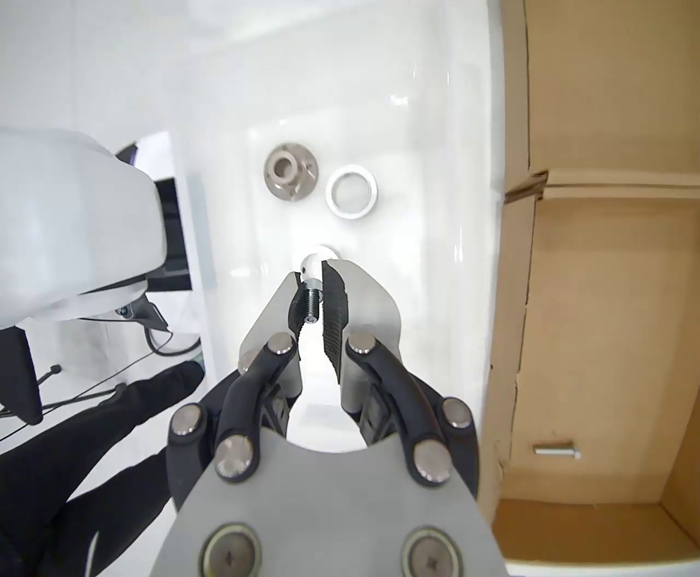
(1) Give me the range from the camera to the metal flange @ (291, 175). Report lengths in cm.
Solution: approximately 24.5 centimetres
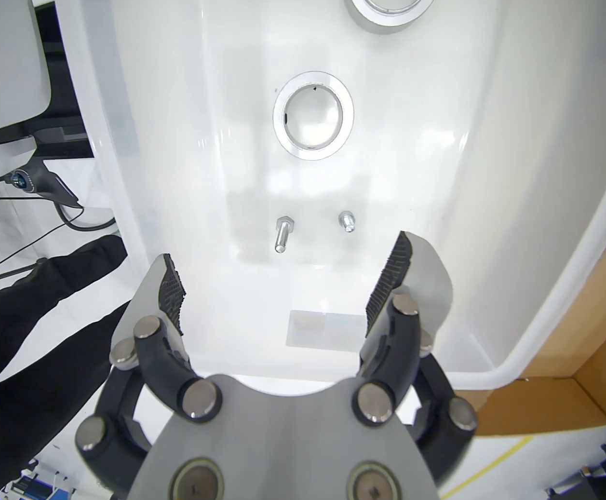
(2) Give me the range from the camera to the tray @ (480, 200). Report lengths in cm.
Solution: approximately 17.4 centimetres
